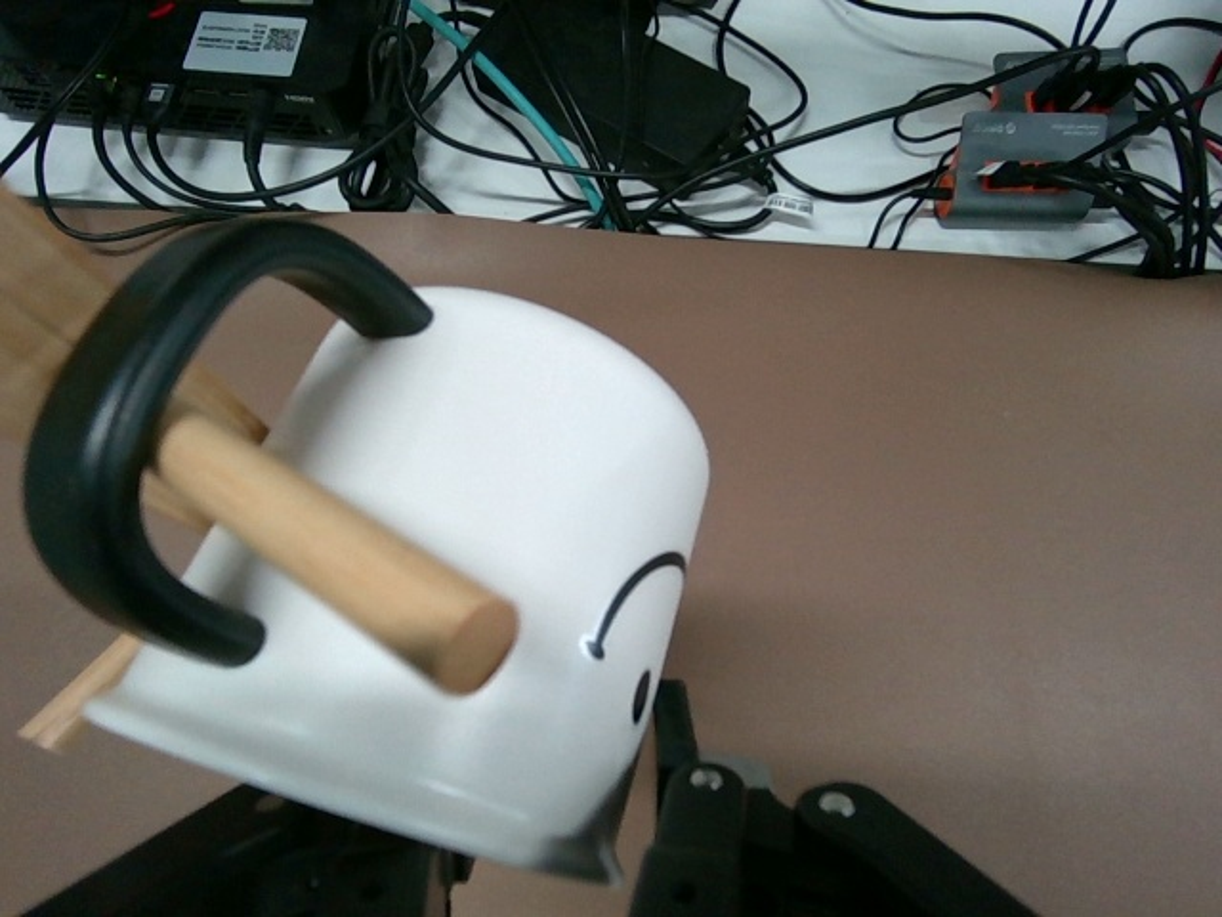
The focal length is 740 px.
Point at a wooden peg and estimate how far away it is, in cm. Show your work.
Location: (335, 562)
Endpoints: (159, 448), (501, 661)
Apparent span = √((501 − 159)² + (661 − 448)²) = 403 px
Real span ≈ 4.4 cm
Distance = focal length × real span / apparent span = 740 × 4.4 / 403 = 8.1 cm
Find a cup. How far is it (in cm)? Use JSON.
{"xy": [495, 554], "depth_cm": 10.8}
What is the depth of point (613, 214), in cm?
48.2
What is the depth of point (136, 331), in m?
0.076
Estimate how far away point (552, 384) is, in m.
0.121
